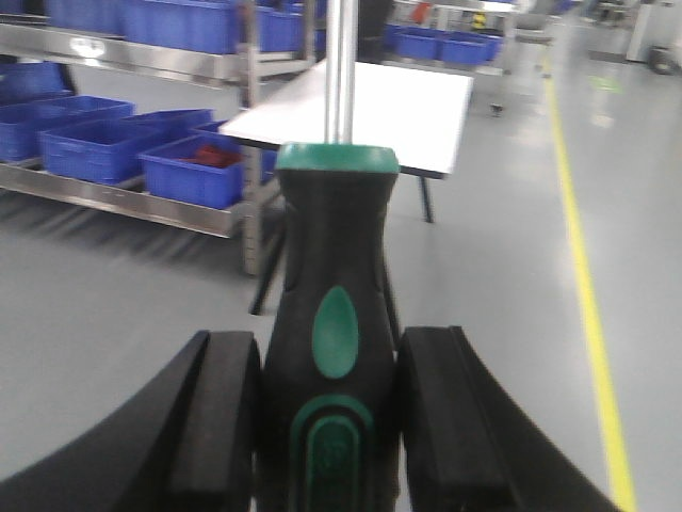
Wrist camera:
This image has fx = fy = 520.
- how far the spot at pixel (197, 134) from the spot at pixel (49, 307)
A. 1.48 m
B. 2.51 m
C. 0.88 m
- C
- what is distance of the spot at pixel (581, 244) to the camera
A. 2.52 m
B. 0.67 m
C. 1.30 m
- A
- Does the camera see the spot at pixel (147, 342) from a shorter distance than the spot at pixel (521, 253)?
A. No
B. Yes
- B
